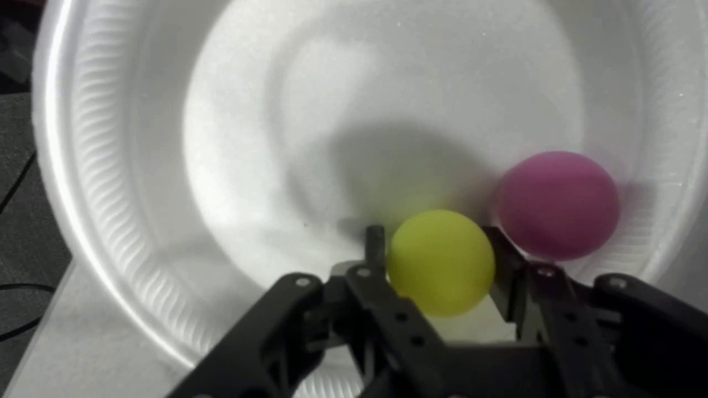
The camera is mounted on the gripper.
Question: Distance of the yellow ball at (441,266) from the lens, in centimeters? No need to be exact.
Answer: I'd estimate 15 cm.

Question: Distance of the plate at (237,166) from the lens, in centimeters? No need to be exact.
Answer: I'd estimate 16 cm.

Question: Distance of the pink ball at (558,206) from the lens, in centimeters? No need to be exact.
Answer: I'd estimate 15 cm.

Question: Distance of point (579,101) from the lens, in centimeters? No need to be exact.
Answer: I'd estimate 16 cm.

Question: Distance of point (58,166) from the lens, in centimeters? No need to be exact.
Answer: I'd estimate 13 cm.

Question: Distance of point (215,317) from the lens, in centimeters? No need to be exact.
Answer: I'd estimate 16 cm.

